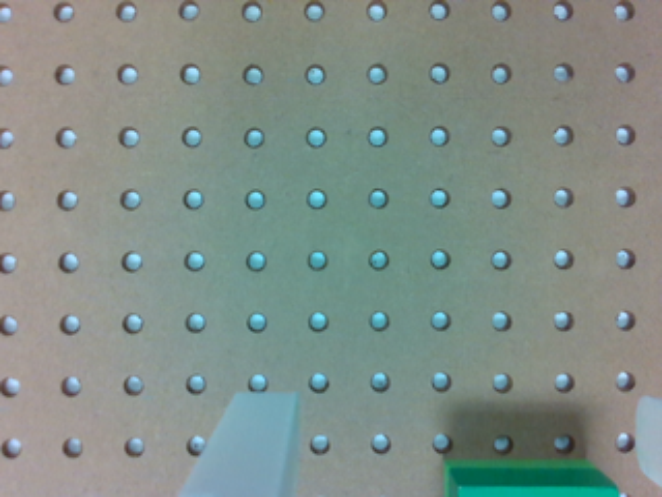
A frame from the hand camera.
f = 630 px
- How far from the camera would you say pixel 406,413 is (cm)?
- 26.3 centimeters.
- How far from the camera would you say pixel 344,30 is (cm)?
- 25.9 centimeters.
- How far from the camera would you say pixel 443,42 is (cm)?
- 26.0 centimeters.
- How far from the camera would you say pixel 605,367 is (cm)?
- 26.3 centimeters.
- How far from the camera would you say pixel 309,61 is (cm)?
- 26.0 centimeters.
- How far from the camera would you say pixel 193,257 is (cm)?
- 26.3 centimeters.
